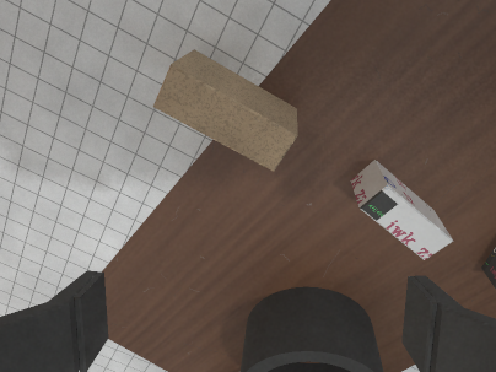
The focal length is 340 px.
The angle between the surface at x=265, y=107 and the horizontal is 90°.
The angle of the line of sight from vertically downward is 32°.
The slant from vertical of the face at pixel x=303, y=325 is 0°.
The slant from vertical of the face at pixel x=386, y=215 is 90°.
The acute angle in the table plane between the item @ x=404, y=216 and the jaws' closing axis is 39°.
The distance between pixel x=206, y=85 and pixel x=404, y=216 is 11.6 cm.
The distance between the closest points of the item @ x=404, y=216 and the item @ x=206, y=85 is 5.0 cm.
